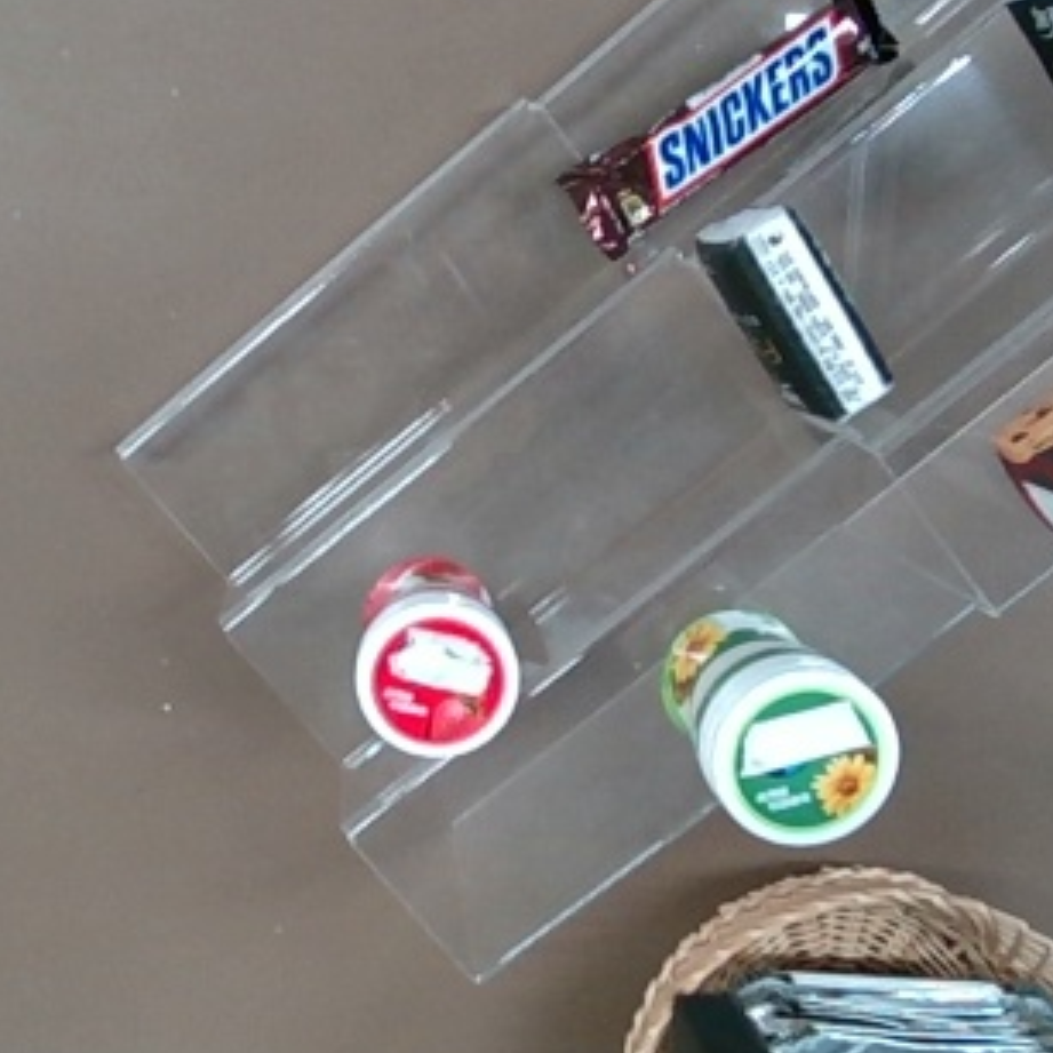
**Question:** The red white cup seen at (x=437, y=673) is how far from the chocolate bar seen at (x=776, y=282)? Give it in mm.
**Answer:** Straight line: 166 millimetres.

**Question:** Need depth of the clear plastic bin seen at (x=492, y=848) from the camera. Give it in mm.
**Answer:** Roughly 569 millimetres from the viewpoint.

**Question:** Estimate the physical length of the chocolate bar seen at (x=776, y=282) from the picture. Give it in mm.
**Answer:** That's around 76 millimetres.

